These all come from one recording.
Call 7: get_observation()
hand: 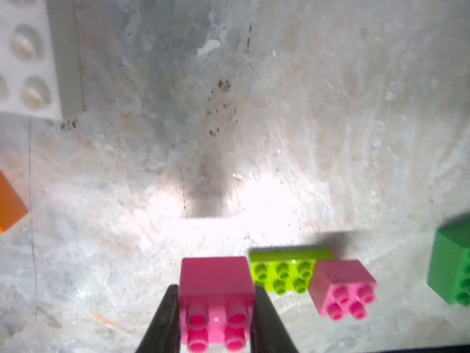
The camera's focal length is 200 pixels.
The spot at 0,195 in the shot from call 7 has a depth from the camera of 9.6 cm.
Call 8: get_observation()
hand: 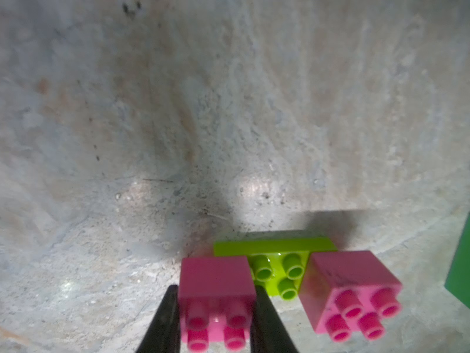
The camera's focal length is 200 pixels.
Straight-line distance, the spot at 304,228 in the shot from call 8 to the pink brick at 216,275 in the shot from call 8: 5.3 cm.
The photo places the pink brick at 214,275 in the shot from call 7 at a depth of 9.7 cm.
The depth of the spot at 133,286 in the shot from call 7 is 15.0 cm.
